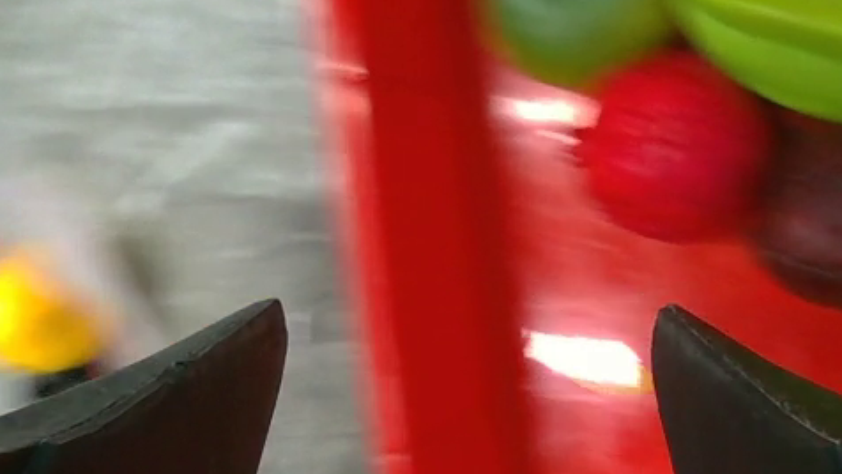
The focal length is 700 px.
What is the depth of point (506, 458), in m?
0.321
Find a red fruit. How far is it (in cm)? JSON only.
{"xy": [676, 149], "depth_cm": 21.8}
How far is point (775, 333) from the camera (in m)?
0.273
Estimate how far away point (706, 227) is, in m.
0.234
